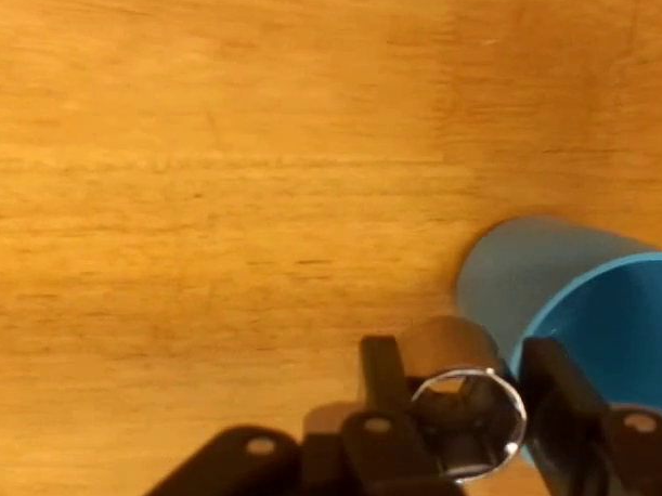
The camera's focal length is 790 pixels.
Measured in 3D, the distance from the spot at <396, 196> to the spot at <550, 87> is 66 mm.
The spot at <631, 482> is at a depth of 107 mm.
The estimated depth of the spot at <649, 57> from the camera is 287 mm.
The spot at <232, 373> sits 299 mm from the camera.
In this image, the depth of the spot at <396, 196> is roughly 288 mm.
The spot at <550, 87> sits 285 mm from the camera.
